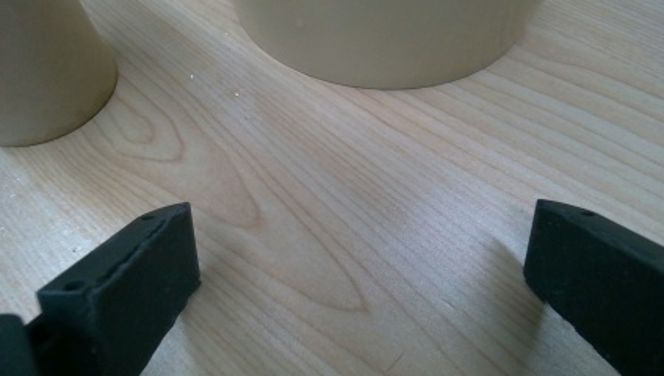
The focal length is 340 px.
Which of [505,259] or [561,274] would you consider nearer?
[561,274]

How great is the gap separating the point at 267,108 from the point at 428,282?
0.261ft

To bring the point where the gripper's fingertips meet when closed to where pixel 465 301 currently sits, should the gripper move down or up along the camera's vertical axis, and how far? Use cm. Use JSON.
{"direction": "down", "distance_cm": 2.3}

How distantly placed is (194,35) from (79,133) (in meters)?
0.06

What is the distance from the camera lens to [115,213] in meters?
0.10

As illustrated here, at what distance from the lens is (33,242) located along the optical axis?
0.10 m

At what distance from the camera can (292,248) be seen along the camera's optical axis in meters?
0.10

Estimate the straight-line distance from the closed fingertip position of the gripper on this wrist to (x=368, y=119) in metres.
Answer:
0.03

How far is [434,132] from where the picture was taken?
0.12 metres

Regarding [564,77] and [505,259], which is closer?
[505,259]

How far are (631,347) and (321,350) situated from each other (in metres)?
0.06

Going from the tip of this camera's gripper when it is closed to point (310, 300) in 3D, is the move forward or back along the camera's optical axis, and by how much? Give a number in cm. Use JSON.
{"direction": "back", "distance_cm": 1.9}

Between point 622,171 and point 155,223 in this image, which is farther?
point 622,171

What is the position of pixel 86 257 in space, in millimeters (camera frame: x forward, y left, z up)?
(61, 44, -12)

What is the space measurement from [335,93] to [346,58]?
1.4cm

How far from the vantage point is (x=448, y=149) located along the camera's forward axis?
0.377ft

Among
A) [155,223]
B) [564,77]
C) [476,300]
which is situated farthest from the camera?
[564,77]

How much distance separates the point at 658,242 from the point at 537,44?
0.278 feet

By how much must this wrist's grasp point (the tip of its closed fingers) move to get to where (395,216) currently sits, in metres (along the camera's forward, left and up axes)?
(-0.008, -0.011, 0.000)

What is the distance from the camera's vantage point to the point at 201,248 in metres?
0.10

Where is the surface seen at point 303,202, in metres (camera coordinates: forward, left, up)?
(0.106, 0.009, -0.004)

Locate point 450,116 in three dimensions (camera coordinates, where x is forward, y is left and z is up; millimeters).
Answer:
(121, -43, 26)

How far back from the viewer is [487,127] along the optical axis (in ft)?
0.39

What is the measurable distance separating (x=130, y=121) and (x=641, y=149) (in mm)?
178

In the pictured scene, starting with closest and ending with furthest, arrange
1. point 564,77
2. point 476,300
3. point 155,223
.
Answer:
point 155,223, point 476,300, point 564,77

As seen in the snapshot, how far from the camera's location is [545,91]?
12.7 centimetres

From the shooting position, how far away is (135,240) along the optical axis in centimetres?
6.6
